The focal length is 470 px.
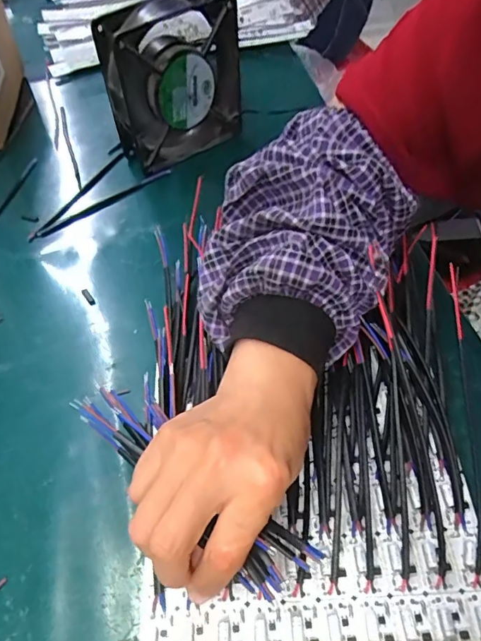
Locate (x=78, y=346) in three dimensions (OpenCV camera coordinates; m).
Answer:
(-0.124, 0.024, 0.367)

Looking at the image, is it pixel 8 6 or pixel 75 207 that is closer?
pixel 75 207

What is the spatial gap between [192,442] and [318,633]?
125 millimetres

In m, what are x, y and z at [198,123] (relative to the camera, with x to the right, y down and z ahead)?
(-0.040, -0.181, 0.506)

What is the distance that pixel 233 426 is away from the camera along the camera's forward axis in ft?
0.760

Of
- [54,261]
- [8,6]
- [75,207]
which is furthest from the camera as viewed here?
[8,6]

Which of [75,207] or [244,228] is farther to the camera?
[75,207]

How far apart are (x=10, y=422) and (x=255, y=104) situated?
422 millimetres

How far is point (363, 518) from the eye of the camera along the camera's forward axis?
266 millimetres

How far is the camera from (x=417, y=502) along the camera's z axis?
10.50 inches

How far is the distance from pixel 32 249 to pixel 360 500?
351mm

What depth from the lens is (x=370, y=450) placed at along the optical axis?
293 millimetres

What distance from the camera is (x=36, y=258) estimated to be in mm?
436

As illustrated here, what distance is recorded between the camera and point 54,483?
0.293m

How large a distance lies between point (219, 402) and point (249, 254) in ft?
0.317

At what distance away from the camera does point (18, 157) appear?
1.722 ft

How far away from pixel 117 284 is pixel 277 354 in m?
0.188

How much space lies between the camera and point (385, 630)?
225 millimetres

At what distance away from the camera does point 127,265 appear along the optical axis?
426 millimetres

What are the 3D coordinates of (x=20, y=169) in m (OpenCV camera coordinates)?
(-0.218, -0.141, 0.514)

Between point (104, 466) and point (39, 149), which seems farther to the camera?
point (39, 149)

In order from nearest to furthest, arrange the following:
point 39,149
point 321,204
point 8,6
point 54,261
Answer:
point 321,204
point 54,261
point 39,149
point 8,6

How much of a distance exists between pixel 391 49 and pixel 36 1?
2.289 feet
